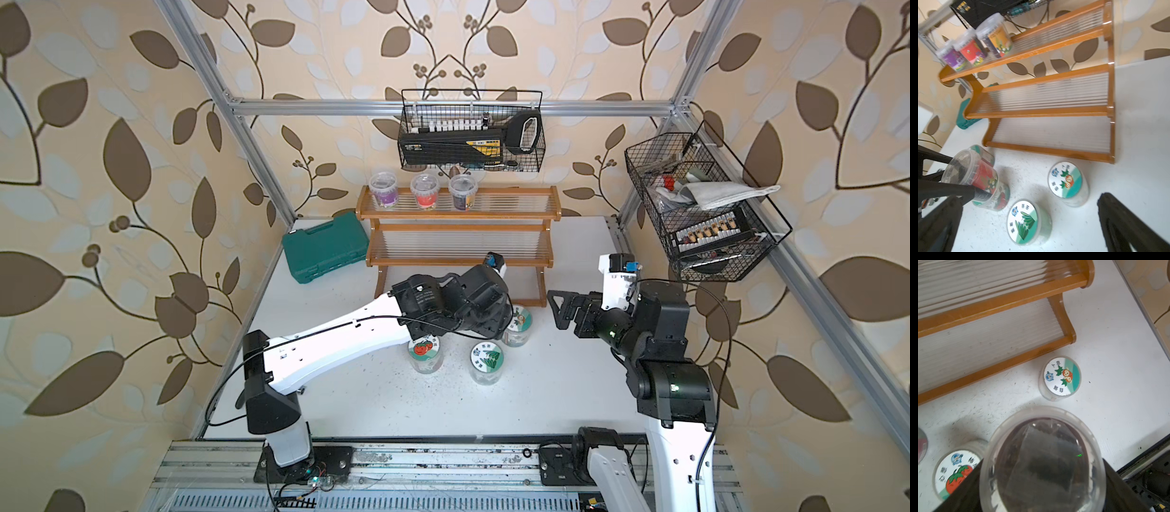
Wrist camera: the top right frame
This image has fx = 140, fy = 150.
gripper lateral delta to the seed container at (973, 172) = Left: 7.7 cm.
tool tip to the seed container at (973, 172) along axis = 8.5 cm.
